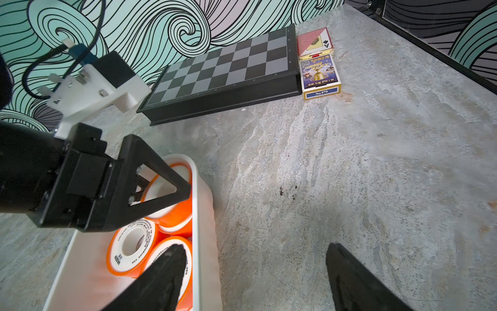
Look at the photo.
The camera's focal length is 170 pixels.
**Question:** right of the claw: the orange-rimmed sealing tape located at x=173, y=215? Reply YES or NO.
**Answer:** NO

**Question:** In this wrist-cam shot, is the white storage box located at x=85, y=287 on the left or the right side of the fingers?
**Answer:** left

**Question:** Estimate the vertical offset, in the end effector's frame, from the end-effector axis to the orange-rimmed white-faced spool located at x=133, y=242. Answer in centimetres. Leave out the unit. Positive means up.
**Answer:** -10.6

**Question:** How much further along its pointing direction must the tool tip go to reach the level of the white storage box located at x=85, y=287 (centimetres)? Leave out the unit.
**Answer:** 4.4

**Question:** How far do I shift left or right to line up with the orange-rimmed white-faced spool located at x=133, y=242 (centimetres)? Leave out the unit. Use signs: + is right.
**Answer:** -15.3

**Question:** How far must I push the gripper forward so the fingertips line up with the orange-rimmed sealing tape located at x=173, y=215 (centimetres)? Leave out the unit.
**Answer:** 8.7

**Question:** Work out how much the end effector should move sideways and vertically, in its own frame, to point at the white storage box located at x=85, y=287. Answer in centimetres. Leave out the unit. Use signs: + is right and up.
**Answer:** [-18.2, -11.7]

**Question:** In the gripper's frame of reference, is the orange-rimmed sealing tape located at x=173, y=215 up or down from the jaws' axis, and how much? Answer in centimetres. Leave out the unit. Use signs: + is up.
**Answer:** -6.1

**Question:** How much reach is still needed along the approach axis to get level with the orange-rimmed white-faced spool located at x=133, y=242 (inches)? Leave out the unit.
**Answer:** 3.5

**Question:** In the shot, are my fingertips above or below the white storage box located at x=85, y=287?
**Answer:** above

